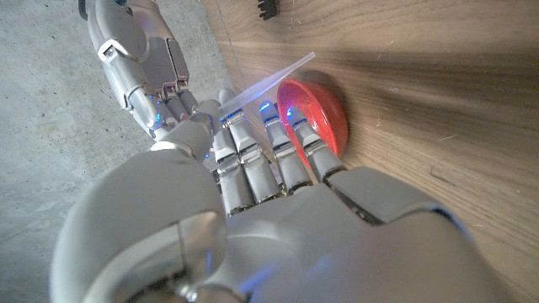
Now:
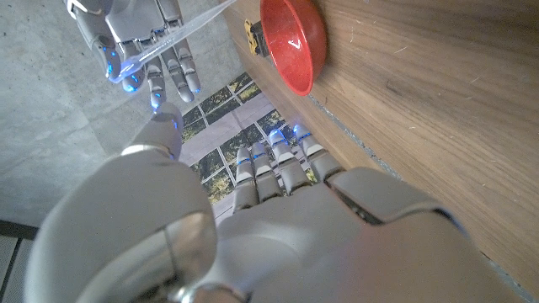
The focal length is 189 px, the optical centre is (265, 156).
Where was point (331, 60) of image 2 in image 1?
[352, 141]
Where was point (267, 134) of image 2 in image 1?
hidden
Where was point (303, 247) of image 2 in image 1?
moved
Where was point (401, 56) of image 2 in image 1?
[448, 144]
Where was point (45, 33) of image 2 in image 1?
[79, 114]
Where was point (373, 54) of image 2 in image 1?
[408, 139]
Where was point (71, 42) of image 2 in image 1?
[99, 121]
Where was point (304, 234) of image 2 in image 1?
moved
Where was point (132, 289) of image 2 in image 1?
on the gripper
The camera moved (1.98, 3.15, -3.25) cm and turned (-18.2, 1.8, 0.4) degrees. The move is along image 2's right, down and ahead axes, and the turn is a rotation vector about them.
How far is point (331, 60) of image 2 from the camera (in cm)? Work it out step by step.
Same point in image 1: (352, 141)
Lens distortion: small, but non-square pixels can throw off triangulation
Estimated depth ≈ 31.3 cm
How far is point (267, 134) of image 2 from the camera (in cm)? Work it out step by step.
Same point in image 1: hidden, so can't triangulate
Estimated depth ≈ 79.4 cm
